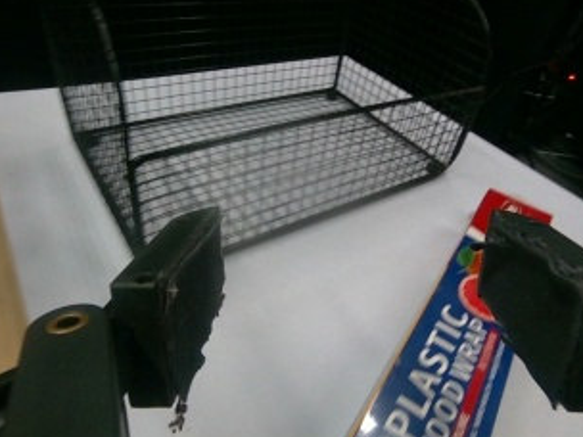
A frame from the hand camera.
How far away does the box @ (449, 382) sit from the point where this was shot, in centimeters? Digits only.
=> 19.8
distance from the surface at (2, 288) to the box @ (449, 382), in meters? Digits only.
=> 0.284
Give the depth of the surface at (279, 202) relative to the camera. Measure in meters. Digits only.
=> 0.368
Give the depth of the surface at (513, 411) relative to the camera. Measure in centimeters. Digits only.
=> 24.7
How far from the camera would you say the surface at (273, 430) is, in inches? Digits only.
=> 8.9
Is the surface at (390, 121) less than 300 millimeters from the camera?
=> no
